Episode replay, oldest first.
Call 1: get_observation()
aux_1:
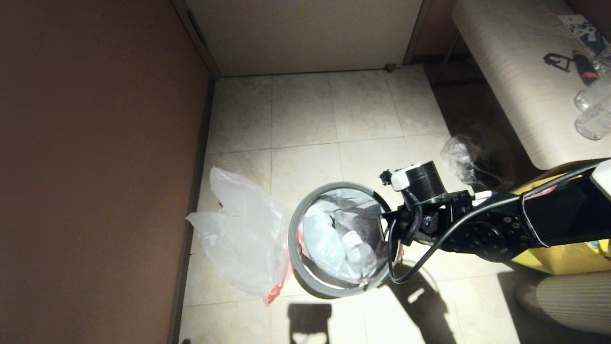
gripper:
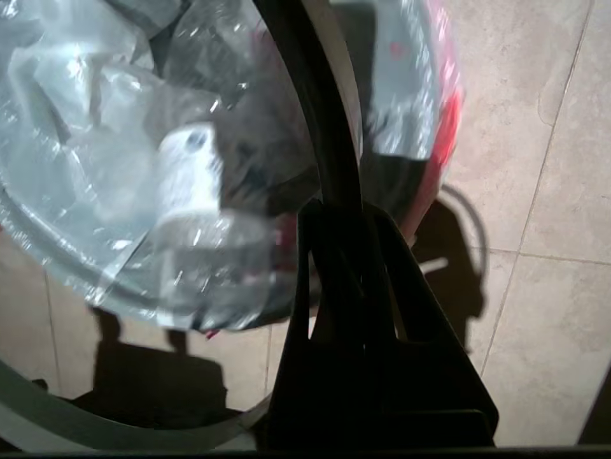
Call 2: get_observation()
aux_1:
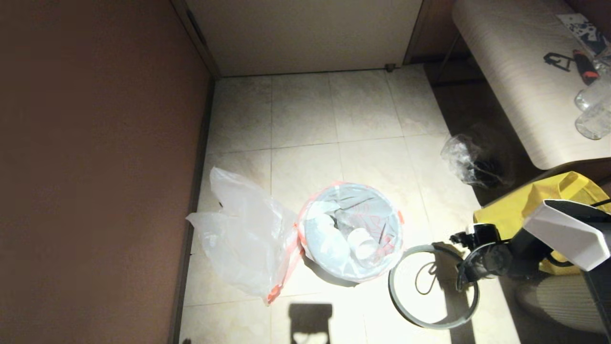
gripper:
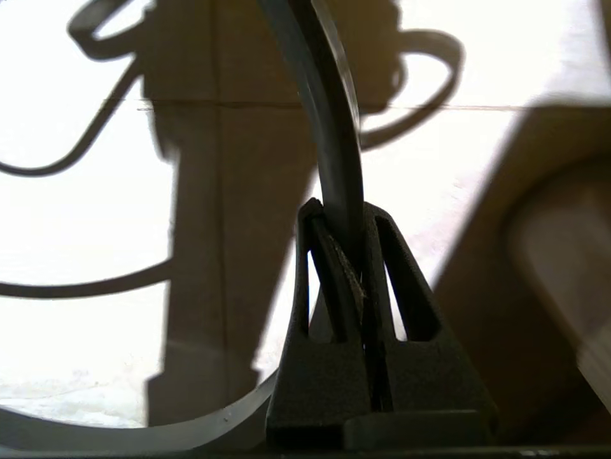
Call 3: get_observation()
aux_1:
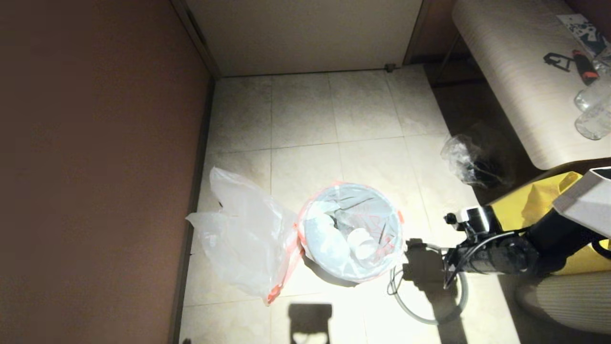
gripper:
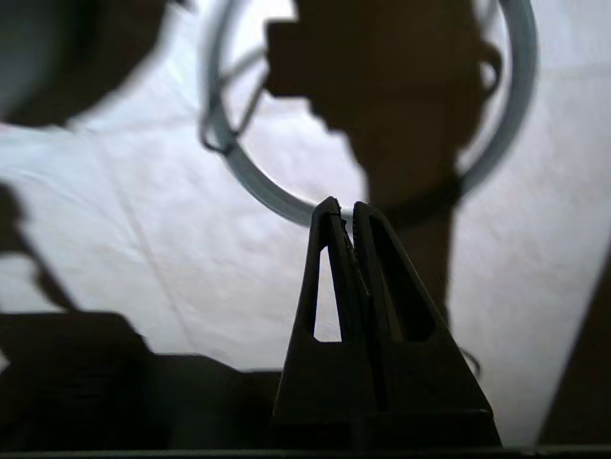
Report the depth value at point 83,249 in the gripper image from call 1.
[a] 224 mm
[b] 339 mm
[a]
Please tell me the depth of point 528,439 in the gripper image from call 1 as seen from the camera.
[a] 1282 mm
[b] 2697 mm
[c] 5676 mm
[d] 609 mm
[d]
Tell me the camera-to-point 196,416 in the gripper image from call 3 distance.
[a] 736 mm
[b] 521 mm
[b]
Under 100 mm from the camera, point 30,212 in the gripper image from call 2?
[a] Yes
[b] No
[b]
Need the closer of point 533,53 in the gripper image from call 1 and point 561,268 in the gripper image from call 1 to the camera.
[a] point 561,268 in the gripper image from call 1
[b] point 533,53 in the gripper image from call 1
[b]
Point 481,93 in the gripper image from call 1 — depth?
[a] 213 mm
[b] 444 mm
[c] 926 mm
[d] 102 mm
[b]
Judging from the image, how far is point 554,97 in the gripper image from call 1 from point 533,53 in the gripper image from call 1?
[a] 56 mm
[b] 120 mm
[a]
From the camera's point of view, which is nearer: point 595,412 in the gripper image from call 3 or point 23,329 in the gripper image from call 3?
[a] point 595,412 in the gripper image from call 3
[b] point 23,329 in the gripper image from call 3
[b]
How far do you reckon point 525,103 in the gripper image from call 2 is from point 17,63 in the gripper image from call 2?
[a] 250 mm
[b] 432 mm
[a]
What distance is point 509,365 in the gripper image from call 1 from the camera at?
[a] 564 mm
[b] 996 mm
[a]
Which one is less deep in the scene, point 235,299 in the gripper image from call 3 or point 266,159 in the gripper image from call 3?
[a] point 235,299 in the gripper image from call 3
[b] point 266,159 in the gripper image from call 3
[b]
